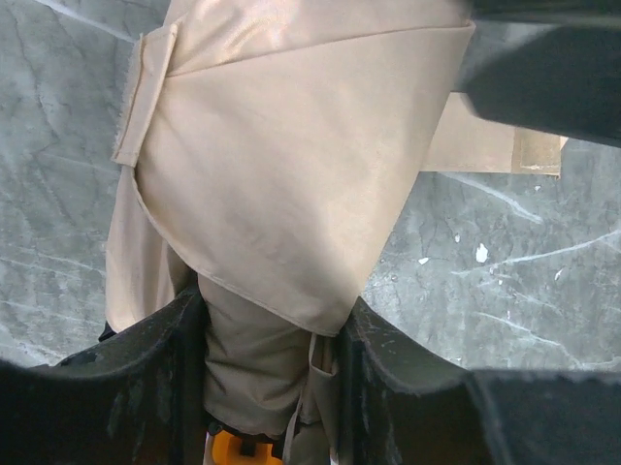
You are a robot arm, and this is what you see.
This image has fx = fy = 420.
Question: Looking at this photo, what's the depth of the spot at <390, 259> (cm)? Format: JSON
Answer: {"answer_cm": 17.3}

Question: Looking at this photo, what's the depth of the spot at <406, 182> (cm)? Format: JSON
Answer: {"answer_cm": 9.6}

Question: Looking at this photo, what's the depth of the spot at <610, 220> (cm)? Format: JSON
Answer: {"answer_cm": 20.5}

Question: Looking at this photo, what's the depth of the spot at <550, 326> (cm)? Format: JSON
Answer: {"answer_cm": 20.9}

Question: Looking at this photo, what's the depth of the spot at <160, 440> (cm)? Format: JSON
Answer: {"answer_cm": 7.0}

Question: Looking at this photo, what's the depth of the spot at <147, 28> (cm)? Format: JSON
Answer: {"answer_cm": 12.8}

